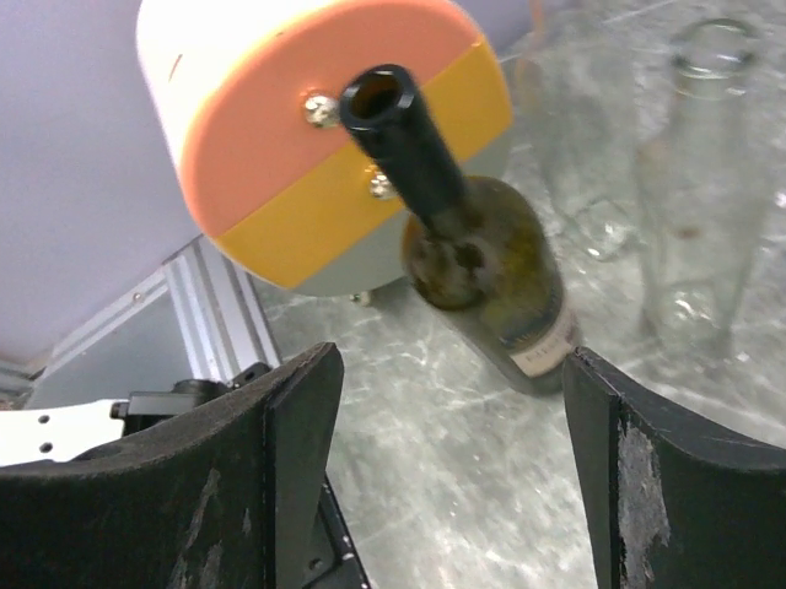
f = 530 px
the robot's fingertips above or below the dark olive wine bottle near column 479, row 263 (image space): below
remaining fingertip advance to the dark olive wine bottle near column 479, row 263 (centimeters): 8.5
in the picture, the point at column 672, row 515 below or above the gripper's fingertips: below
